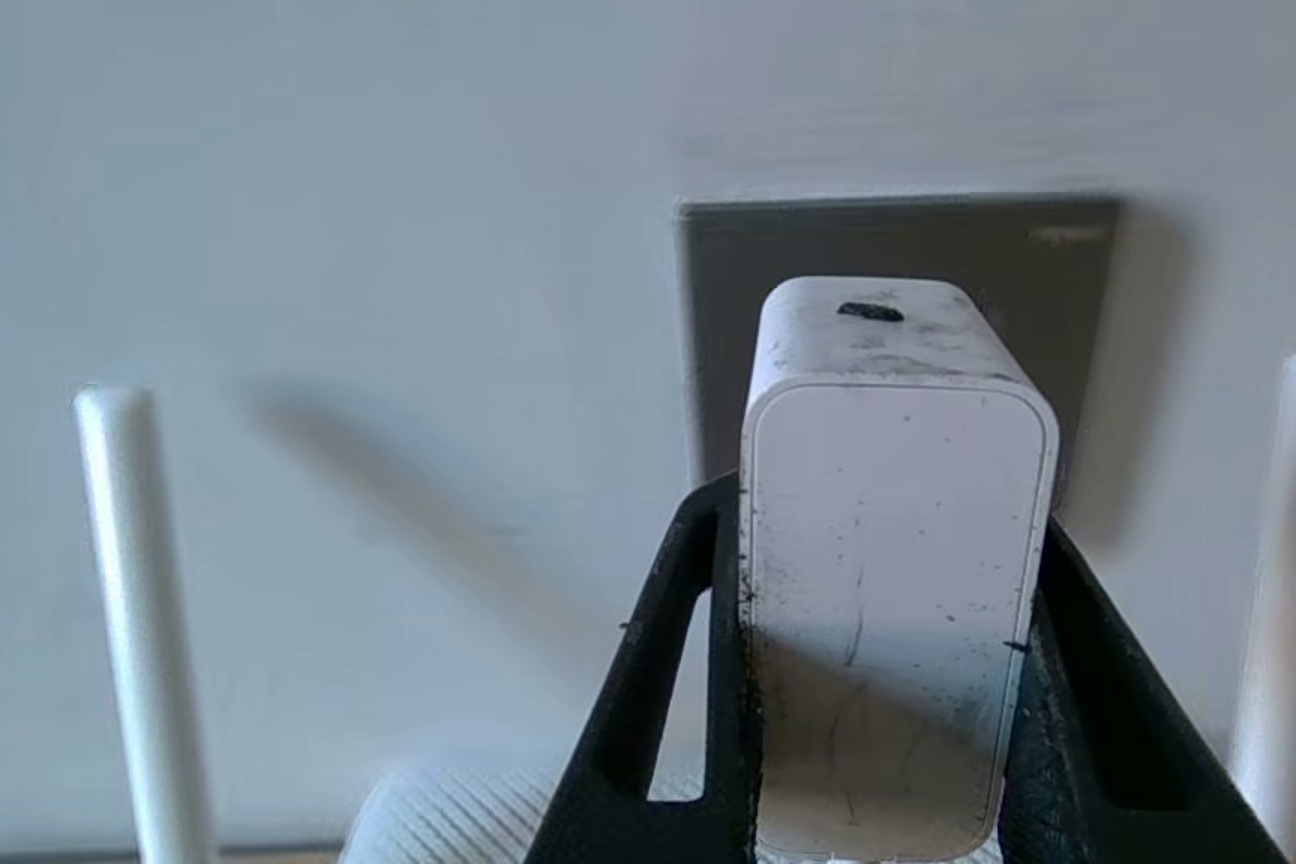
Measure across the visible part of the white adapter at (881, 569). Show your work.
Physical size ≈ 2.9 cm
Edge pixels: (740, 557), (1034, 582)
Size in pixels = √((1034 − 740)² + (582 − 557)²) = 295 px
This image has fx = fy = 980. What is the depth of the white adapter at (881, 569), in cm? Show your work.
Depth = focal length × physical size / size in pixels = 980 × 2.9 / 295 = 9.6 cm
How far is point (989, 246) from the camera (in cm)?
19.5
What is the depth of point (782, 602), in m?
0.097
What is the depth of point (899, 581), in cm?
9.6
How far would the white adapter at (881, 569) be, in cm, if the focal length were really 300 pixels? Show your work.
Depth = focal length × physical size / size in pixels = 300 × 2.9 / 295 = 2.9 cm
